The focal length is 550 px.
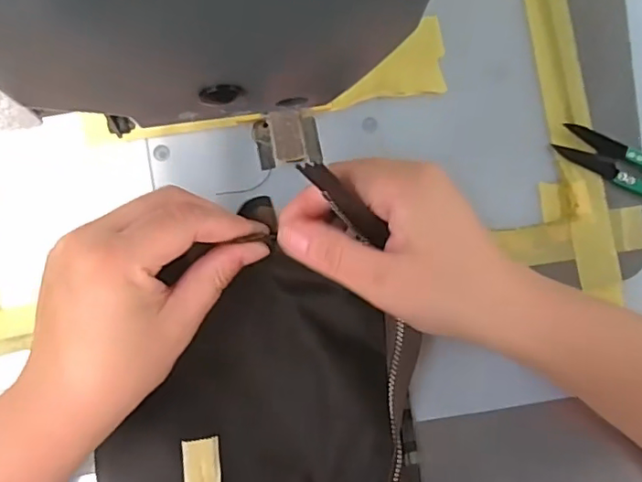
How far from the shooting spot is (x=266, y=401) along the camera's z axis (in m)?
0.28

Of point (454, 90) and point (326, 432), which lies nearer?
point (326, 432)

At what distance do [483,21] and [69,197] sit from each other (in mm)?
253

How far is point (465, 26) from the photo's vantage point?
0.33 m

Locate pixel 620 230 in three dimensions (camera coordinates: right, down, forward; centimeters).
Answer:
(17.0, -0.5, 31.3)

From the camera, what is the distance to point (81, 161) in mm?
303

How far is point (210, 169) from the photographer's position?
0.30m

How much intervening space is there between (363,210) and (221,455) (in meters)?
0.14

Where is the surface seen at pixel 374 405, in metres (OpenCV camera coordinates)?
(0.027, 0.085, 0.275)

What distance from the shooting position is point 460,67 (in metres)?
0.33

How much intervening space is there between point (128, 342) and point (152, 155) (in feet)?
0.40

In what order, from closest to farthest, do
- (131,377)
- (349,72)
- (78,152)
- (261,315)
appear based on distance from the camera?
1. (349,72)
2. (131,377)
3. (261,315)
4. (78,152)

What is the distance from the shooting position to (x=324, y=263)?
0.24 metres

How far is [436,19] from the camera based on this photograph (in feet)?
1.07

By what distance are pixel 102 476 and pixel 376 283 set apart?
0.17 meters

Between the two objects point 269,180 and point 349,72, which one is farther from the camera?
point 269,180

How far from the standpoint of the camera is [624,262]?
1.018 ft

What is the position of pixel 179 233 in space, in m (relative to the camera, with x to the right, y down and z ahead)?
(-0.058, -0.002, 0.225)

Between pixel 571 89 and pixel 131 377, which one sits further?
pixel 571 89

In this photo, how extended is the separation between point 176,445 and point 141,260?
110 millimetres

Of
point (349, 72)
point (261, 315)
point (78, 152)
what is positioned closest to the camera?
point (349, 72)

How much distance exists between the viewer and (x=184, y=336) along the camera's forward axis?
0.24 meters

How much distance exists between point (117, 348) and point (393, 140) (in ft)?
0.61
